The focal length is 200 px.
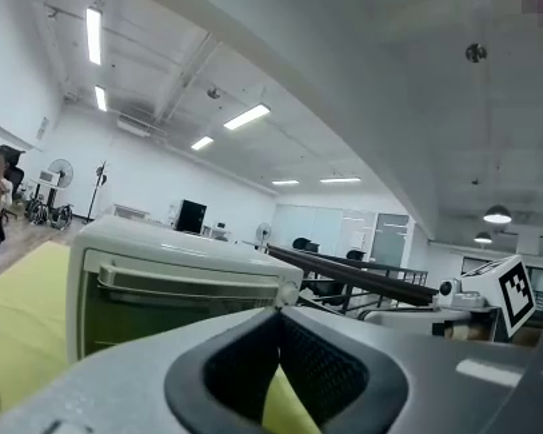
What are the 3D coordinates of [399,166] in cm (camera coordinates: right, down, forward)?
(173.7, -68.2, 238.8)

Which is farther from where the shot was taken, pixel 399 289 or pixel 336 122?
pixel 336 122

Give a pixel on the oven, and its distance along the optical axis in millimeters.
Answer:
(172,286), 270 millimeters

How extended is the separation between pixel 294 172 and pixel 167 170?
379.0 cm

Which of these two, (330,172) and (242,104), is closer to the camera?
(242,104)

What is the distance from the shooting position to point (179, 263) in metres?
0.291

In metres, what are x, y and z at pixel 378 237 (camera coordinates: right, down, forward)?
(2.863, 0.554, 4.990)

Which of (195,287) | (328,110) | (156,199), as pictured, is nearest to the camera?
(195,287)

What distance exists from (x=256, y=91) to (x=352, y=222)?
4197 millimetres

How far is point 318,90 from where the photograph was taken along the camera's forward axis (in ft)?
4.354

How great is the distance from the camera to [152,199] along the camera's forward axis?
5.193 metres

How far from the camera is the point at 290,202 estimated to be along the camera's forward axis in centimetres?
604.2

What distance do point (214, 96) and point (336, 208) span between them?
4.450 m

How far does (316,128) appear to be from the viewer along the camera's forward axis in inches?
155.40

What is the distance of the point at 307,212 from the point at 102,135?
619.5 centimetres

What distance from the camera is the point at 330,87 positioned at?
138.5cm

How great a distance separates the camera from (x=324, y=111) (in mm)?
1554

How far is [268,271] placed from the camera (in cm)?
39.2
